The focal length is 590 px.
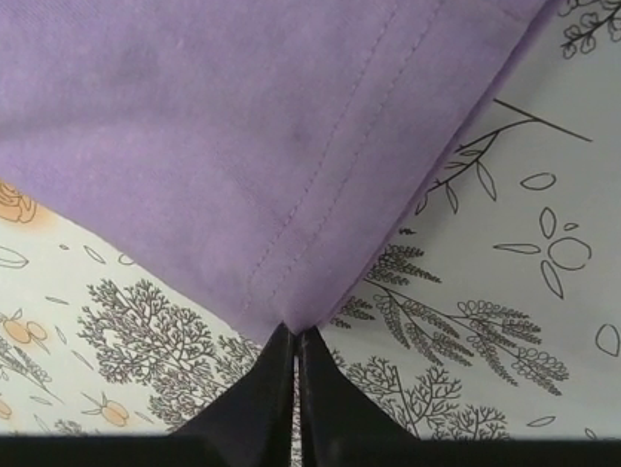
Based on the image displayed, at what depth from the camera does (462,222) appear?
0.414 feet

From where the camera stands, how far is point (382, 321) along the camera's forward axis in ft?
0.487

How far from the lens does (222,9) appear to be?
4.53 inches

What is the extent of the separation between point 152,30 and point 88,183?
0.047 metres

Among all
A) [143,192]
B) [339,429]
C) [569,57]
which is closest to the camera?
[339,429]

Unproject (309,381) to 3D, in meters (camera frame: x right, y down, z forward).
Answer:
(0.000, 0.026, 0.102)

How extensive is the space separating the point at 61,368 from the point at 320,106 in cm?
15.4

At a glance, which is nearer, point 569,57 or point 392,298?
point 569,57

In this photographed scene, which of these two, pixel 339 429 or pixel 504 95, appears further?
pixel 504 95

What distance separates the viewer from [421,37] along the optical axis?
10.6 centimetres

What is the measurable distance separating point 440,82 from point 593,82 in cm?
2.6

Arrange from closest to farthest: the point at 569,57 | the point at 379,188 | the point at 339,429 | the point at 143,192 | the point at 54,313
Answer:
the point at 339,429 < the point at 569,57 < the point at 379,188 < the point at 143,192 < the point at 54,313

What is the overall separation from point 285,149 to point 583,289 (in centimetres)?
7.0

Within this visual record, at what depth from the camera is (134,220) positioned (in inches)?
5.91

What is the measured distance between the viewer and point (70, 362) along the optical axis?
210 millimetres

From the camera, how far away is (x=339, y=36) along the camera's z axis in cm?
11.1

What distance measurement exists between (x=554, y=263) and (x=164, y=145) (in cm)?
9.1

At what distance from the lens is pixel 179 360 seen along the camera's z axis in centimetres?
18.6

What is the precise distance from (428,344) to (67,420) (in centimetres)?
16.4

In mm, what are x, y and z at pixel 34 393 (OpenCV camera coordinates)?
(-112, 65, 231)

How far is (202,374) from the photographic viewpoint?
0.186m

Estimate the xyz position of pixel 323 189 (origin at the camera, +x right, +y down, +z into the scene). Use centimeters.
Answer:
(0.3, -0.9, 12.8)

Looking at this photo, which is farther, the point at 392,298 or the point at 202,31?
the point at 392,298
